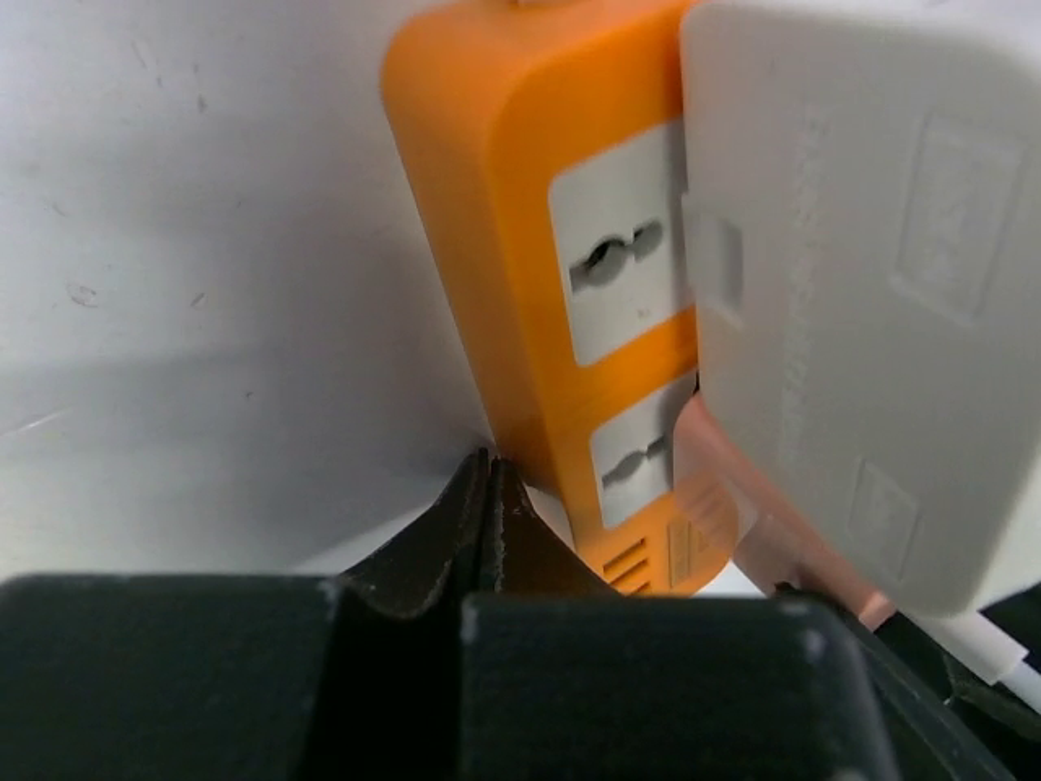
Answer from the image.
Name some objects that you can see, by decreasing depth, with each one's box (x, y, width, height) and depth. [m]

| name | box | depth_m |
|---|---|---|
| white plastic adapter | [590, 374, 106, 155] | 0.134 |
| white plastic adapter | [548, 119, 143, 247] | 0.093 |
| orange power strip | [382, 0, 343, 594] | 0.080 |
| white plastic adapter | [682, 0, 359, 618] | 0.064 |

